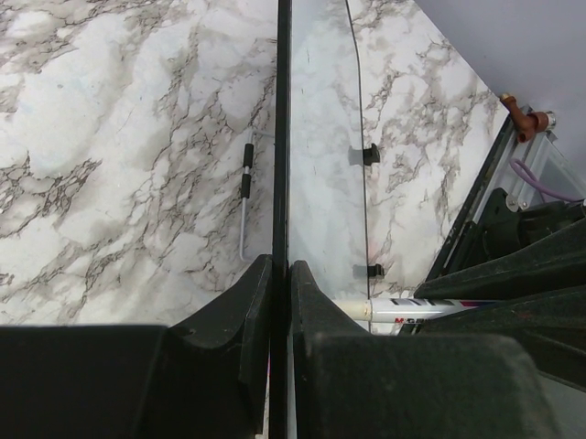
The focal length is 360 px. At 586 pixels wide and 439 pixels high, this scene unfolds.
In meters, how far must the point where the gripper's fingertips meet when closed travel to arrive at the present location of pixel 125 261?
0.239

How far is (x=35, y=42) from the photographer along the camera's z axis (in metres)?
0.340

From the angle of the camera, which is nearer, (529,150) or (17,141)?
(17,141)

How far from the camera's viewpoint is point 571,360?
0.441 feet

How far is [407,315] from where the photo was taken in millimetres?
144

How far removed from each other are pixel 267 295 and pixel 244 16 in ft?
1.447

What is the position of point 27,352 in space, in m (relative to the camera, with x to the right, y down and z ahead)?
(-0.025, 0.012, 0.033)

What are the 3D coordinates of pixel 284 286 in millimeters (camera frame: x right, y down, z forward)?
(-4, 23, 131)

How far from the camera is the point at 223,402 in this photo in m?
0.061

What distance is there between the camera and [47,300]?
30.1cm

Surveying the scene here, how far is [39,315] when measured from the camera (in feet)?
0.972

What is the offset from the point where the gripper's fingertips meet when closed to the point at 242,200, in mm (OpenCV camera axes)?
(-52, -44, 243)

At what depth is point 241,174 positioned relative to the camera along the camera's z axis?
1.315 ft

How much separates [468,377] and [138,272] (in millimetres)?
346

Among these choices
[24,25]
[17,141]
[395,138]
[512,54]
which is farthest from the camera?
[512,54]

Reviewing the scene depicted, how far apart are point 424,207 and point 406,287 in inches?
4.79

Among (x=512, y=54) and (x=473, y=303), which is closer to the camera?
(x=473, y=303)

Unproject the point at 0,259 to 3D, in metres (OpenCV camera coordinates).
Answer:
(-0.244, 0.029, 0.293)

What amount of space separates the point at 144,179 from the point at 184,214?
0.052 m

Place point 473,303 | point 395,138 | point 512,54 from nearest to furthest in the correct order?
point 473,303 < point 395,138 < point 512,54

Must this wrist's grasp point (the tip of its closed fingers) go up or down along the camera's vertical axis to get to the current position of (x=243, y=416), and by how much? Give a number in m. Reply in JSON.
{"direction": "down", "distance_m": 0.024}

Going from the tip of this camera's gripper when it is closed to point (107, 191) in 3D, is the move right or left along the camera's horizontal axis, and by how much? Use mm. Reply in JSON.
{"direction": "left", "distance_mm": 172}

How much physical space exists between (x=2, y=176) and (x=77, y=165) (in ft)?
0.188

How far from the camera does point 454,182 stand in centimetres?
54.6

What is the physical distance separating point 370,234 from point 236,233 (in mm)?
175

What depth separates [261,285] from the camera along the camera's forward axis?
11.0cm

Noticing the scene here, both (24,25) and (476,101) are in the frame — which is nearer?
(24,25)
